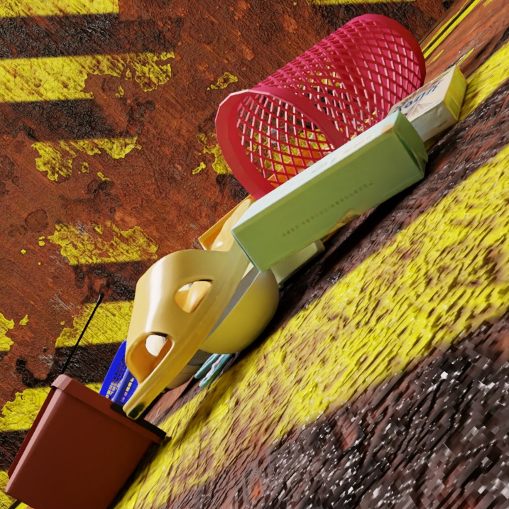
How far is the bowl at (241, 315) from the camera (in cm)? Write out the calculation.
Edges: (273, 273), (208, 352)
Physical span parallel to the image plane ≈ 9.9 cm
Span in the image = √((273 - 208)² + (352 - 273)²) = 102 px
Focal length ≈ 650 px
Distance from the camera = focal length · physical span / span in the image = 650 · 9.9 / 102 = 63.1 cm
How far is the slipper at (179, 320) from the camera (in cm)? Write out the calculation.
Edges: (250, 200), (130, 417)
Physical span parallel to the image plane ≈ 24.0 cm
Span in the image = √((250 - 130)² + (417 - 200)²) = 248 px
Distance from the camera = focal length · physical span / span in the image = 650 · 24.0 / 248 = 62.9 cm
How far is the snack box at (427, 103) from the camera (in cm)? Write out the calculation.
Edges: (388, 114), (458, 67)
Physical span parallel to the image plane ≈ 8.4 cm
Span in the image = √((458 - 388)² + (114 - 67)²) = 84 px
Distance from the camera = focal length · physical span / span in the image = 650 · 8.4 / 84 = 65.0 cm
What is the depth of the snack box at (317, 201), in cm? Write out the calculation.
Edges: (242, 250), (420, 138)
Physical span parallel to the image plane ≈ 18.4 cm
Span in the image = √((420 - 242)² + (250 - 138)²) = 210 px
Distance from the camera = focal length · physical span / span in the image = 650 · 18.4 / 210 = 57.0 cm
